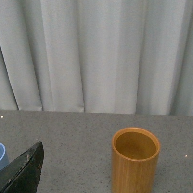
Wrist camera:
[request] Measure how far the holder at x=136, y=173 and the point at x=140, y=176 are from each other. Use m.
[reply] I'd say 0.010 m.
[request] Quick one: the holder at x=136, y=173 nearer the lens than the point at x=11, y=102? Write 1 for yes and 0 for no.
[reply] 1
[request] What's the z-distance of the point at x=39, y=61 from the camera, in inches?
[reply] Estimated at 22.9 in.
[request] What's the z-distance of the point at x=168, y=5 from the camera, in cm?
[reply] Roughly 49.0 cm.
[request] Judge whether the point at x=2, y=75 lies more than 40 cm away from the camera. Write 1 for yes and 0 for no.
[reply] 1
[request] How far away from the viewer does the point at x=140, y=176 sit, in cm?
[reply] About 31.0 cm from the camera.
